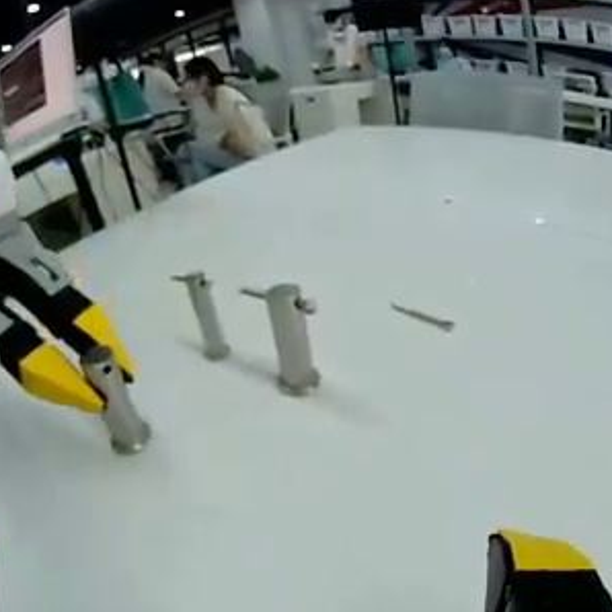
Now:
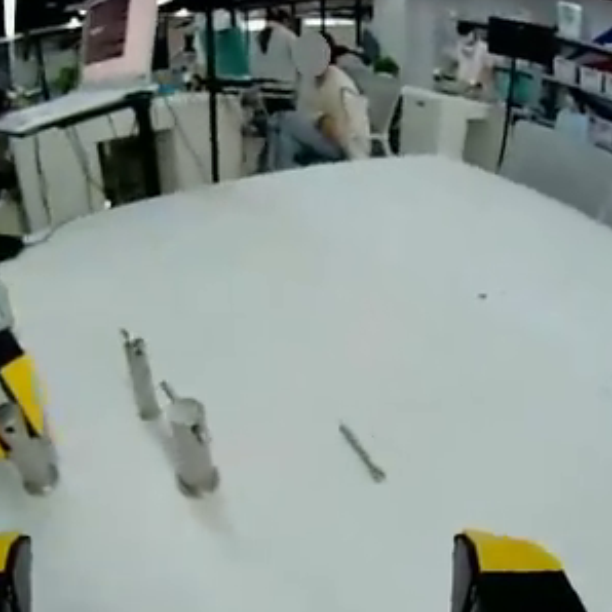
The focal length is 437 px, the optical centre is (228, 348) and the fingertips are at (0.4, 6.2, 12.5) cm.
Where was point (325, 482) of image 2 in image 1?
[406, 346]
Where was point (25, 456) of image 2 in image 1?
[117, 410]
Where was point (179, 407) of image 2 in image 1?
[272, 296]
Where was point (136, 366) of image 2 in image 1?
[200, 300]
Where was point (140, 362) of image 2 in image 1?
[204, 294]
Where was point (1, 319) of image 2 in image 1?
[58, 280]
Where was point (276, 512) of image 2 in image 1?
[381, 379]
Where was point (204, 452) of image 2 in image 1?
[304, 339]
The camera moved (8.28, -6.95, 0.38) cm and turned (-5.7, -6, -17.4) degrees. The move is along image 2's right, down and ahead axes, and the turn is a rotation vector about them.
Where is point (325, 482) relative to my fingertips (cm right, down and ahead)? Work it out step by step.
In image 1: (406, 346)
Lens distortion: small
Without the rotation = (406, 346) rotated by (5.7, 6, 17.4) degrees = (460, 365)
Disparity in x = 460 - 325 = 135 px
Pixels from centre = 460 - 228 = 232 px
Depth = (focal length · move right - pixels from centre · move ahead) / disparity = (437 · 8.28 - 232 · 0.38) / 135 = (3618.36 - 88.16) / 135 = 3530.2 / 135 = 26.1 cm
Right of the camera ≈ 6.1 cm
Down from the camera ≈ 8.4 cm
From the fingertips = (right, down, depth) - fingertips = (6.1, 8.4, 26.1) - (0.4, 6.2, 12.5) = (5.7, 2.2, 13.6) cm
Between the fingers? no
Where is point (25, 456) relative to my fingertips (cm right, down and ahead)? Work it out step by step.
In image 1: (117, 410)
Lens distortion: too large to triangulate
Depth by eye ≈ 23.1 cm
Right of the camera ≈ -11.9 cm
Down from the camera ≈ 6.4 cm
From the fingertips = (right, down, depth) - fingertips = (-11.9, 6.4, 23.1) - (0.4, 6.2, 12.5) = (-12.3, 0.2, 10.6) cm
Between the fingers? no
